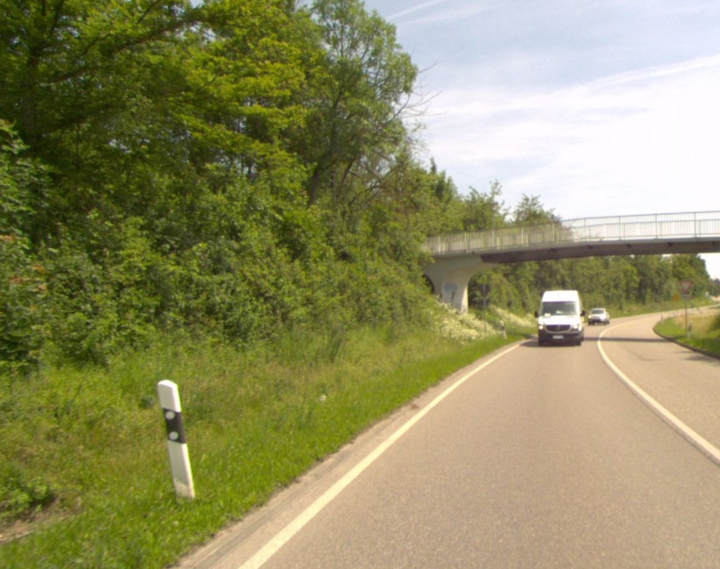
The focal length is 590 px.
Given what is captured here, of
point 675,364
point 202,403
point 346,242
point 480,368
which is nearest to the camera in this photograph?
point 202,403

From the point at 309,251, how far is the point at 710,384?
11.1 m

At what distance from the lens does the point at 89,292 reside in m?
9.82

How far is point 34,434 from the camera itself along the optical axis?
7108 mm

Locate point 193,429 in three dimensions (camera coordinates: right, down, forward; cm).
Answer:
(-197, 185, 822)

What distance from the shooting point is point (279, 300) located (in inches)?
557

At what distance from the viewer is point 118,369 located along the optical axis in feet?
31.3

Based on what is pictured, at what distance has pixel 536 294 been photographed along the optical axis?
5973 cm

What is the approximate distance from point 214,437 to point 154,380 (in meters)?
1.06

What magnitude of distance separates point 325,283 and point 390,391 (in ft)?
22.0

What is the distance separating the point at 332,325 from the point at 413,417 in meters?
7.39

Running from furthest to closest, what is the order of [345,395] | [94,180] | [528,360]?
[528,360] > [345,395] > [94,180]

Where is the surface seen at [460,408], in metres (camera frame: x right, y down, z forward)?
(1.81, 2.19, 10.28)

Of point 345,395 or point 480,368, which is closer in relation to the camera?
point 345,395

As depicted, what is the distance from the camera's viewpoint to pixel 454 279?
38533mm

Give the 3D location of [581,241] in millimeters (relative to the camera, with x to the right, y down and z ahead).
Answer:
(12340, -2456, 31136)

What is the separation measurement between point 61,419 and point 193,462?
1.37 m

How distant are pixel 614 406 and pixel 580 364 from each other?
7.47m

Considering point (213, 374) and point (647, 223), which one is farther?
point (647, 223)

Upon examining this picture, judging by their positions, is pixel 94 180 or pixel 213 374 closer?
pixel 213 374

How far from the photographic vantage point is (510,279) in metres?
52.4

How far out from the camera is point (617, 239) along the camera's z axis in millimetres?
29646

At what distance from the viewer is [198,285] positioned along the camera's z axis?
11.7 metres
